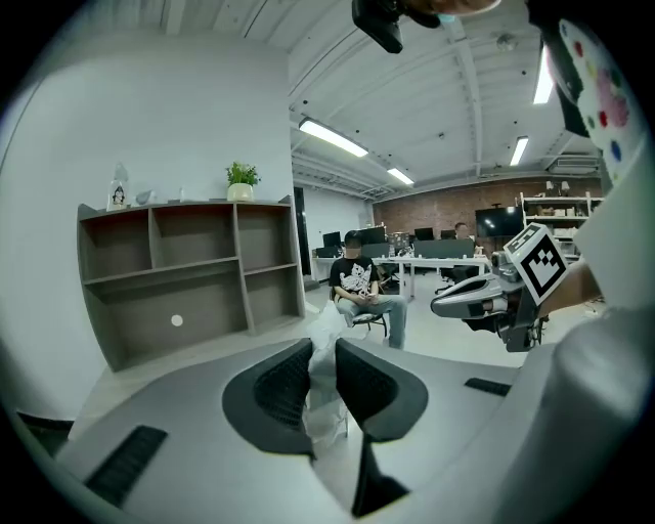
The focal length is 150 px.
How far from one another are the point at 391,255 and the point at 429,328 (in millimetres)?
1284

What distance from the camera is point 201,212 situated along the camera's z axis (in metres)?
0.510

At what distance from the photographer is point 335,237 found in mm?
3586

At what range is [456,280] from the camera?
210.6cm

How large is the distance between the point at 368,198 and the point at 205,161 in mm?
5235

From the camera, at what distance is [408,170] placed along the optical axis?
11.492ft

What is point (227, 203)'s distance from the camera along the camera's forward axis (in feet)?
1.667

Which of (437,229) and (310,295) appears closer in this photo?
(310,295)

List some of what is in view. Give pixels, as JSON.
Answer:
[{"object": "wad", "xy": [325, 381]}]

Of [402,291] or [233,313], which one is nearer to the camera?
[233,313]

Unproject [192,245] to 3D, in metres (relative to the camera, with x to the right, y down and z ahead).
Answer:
(-0.552, -0.065, 0.519)

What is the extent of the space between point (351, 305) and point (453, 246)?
5.347 ft

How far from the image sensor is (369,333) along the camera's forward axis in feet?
5.684

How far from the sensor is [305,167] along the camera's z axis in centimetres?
326.9

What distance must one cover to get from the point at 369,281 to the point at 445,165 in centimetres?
406.7

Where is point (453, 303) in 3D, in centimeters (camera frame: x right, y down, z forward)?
(18.5, 6.3, 18.5)

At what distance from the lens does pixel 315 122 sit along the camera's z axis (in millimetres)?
1403

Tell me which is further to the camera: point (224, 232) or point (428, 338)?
point (428, 338)
